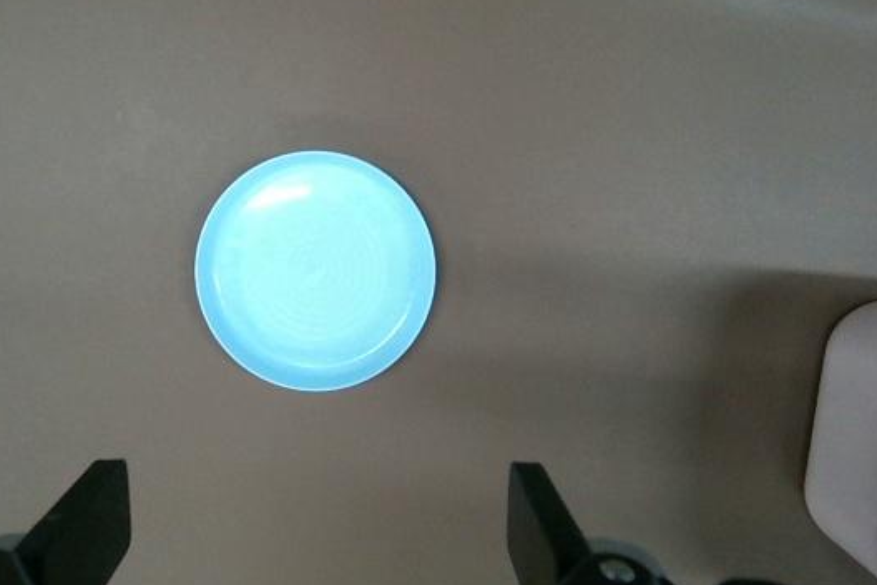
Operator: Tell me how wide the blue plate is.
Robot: Approximately 18.7 cm
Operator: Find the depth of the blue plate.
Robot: Approximately 51.0 cm
